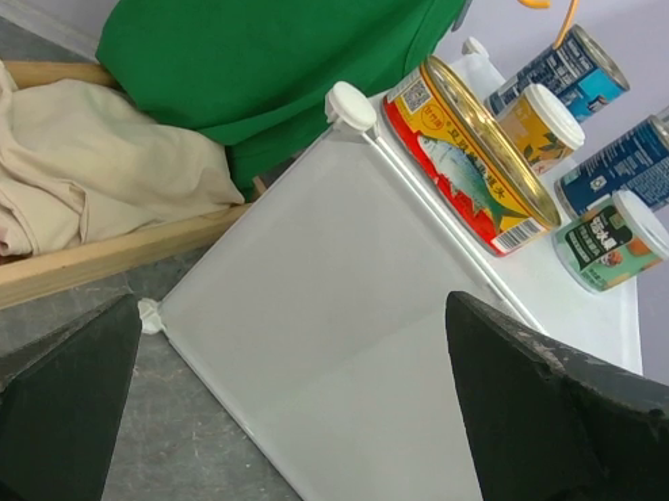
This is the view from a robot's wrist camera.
How much is the width of the small white-lidded can at (x=616, y=238)?
3.3 in

